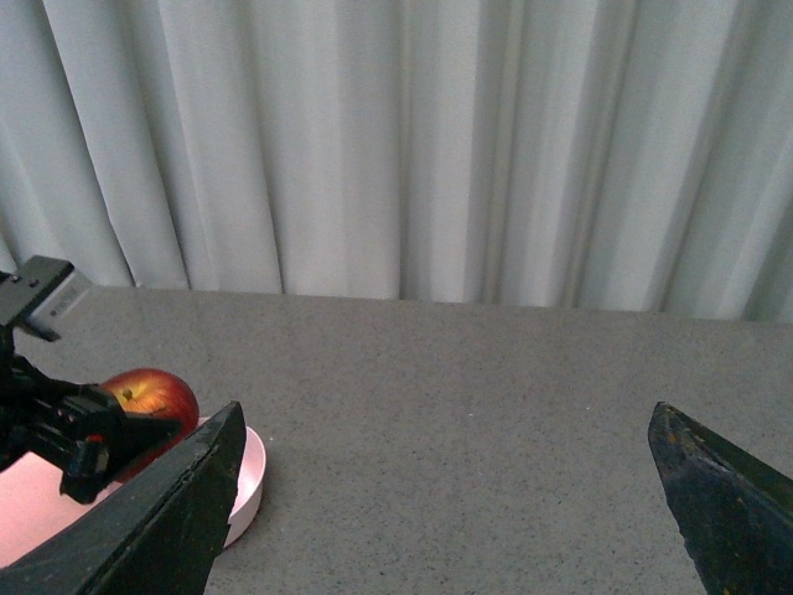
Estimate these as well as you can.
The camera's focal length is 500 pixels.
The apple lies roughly 12.9 in from the fingertips.
